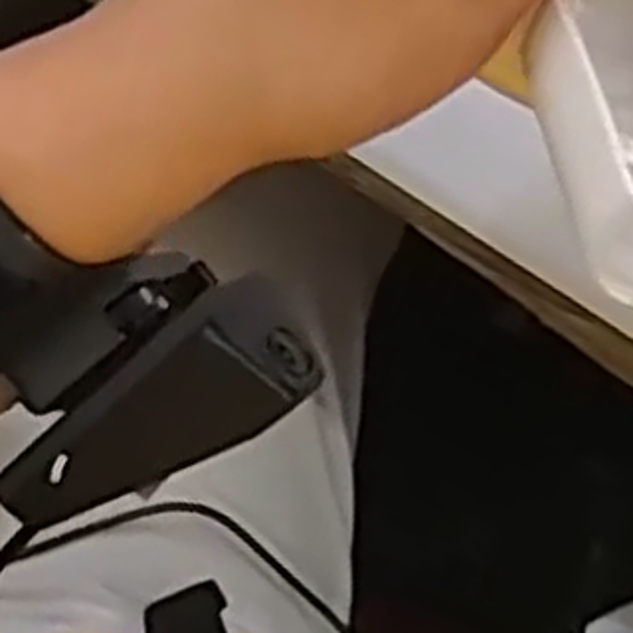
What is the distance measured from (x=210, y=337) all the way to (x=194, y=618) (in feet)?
0.698

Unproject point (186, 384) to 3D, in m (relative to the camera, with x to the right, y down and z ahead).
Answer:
(-0.025, 0.013, 0.268)

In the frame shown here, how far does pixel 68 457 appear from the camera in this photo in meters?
0.279

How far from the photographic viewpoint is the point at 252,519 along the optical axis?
54.0 centimetres

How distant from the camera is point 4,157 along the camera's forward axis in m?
0.241

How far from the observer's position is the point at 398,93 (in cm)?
23.2

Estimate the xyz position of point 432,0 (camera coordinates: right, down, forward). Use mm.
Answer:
(19, -53, 221)

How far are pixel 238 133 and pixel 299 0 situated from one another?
0.026 meters

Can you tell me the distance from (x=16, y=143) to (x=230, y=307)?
0.054 m

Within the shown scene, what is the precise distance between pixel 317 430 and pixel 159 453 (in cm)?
29.2

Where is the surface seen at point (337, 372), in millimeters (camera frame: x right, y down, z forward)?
(9, 24, 598)

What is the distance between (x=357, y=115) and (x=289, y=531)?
0.344m

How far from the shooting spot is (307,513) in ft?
1.852

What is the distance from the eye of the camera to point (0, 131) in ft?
0.795

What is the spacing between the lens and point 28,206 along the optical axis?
0.241 metres

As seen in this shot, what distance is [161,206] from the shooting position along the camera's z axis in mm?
244

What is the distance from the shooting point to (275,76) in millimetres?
223

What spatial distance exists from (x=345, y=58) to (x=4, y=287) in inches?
2.98
